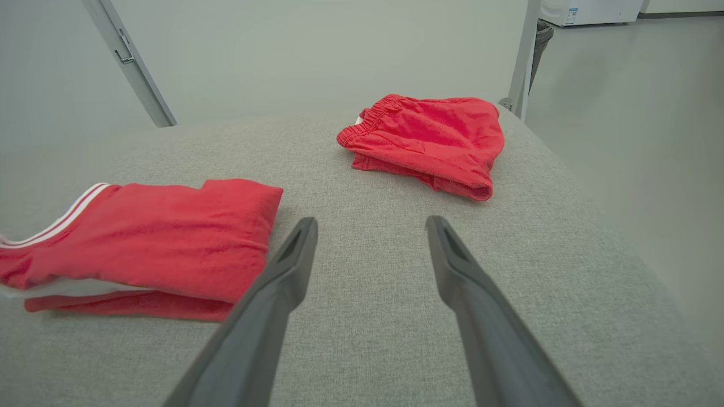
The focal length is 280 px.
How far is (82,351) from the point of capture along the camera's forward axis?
0.196 metres

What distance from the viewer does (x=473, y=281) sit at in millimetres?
77

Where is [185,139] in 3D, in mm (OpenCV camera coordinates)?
(-260, -92, 404)

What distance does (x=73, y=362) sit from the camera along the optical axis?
193 mm

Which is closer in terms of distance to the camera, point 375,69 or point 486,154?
point 486,154

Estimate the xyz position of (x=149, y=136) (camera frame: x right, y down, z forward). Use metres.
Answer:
(-0.342, -0.106, 0.437)

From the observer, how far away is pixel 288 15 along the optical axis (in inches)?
23.94

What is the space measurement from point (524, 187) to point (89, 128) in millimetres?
1120

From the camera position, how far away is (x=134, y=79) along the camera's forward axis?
708 millimetres

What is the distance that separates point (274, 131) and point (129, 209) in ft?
0.732

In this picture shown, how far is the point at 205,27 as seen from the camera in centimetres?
62.8

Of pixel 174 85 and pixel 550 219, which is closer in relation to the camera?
pixel 550 219

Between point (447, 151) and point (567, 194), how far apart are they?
11.9cm

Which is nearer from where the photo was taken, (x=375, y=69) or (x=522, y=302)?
(x=522, y=302)

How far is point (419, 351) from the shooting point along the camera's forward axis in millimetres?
175

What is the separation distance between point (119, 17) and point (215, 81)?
0.239 meters

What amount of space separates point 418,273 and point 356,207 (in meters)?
0.086

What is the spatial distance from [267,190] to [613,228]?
291mm

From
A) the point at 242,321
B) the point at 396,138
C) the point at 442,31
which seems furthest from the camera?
the point at 442,31

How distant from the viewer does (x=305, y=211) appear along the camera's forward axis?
0.863 feet

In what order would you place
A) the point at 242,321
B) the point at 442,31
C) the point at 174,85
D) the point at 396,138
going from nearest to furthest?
the point at 242,321
the point at 396,138
the point at 442,31
the point at 174,85

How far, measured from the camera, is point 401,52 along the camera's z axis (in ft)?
2.132

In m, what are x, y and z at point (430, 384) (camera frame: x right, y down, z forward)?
(0.040, 0.108, 0.164)
